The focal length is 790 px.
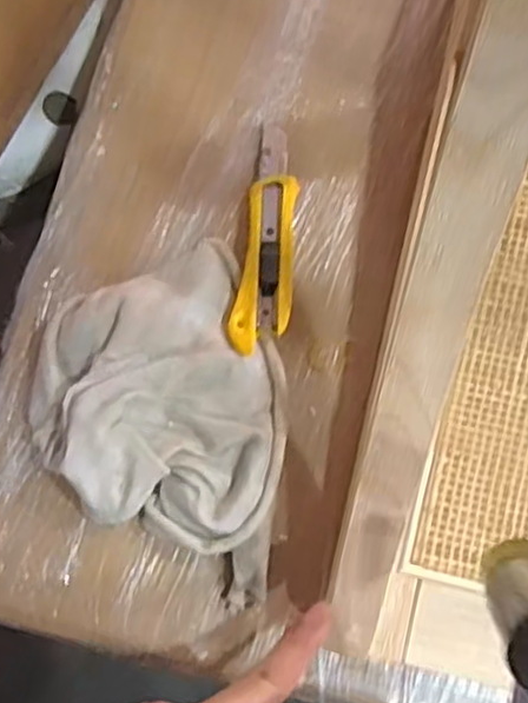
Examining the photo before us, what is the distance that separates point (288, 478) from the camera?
1.665 feet

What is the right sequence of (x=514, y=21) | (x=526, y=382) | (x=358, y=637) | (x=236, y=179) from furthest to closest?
(x=236, y=179) → (x=526, y=382) → (x=358, y=637) → (x=514, y=21)

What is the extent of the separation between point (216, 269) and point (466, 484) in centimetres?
21.0

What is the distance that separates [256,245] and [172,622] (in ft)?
0.81

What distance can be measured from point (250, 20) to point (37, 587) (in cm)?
43.9

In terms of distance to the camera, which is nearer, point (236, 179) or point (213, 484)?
point (213, 484)

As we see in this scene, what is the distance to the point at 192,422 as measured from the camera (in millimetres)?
488

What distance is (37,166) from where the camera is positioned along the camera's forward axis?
0.66 metres

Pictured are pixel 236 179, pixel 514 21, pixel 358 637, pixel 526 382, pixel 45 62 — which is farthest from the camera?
pixel 45 62

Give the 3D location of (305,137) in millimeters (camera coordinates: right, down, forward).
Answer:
(30, -155, 578)

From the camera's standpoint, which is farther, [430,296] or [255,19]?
[255,19]

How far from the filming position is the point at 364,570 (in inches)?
17.24

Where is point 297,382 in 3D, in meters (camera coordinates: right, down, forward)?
(0.022, 0.020, 0.524)

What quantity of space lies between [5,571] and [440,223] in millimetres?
328

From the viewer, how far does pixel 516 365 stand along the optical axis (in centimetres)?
48.7

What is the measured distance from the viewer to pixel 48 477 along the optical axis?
19.46 inches

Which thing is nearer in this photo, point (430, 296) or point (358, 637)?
point (430, 296)

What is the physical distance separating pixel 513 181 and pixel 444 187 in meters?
0.03

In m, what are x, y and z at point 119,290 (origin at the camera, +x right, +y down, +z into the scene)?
(-0.092, -0.039, 0.499)

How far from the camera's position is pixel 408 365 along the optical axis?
0.40 m

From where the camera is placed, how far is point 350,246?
1.824 ft

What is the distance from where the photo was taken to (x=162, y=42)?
60.1cm

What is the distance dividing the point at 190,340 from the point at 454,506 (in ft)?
0.62
